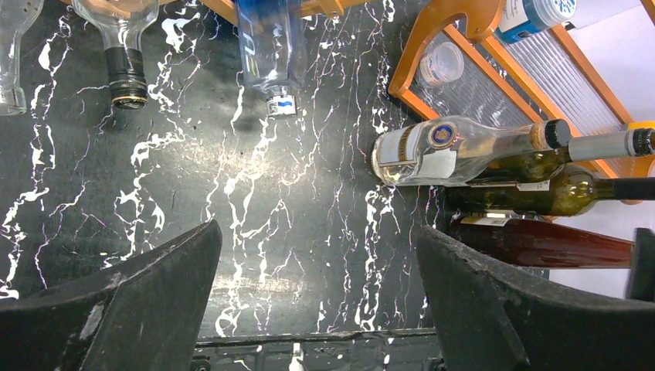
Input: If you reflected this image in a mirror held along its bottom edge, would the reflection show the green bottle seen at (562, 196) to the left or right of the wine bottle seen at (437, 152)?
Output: right
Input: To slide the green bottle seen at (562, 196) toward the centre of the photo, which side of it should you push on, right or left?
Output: right
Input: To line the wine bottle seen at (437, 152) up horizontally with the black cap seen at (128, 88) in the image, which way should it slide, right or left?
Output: left
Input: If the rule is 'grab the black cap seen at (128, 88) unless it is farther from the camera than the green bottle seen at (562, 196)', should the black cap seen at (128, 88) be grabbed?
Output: yes
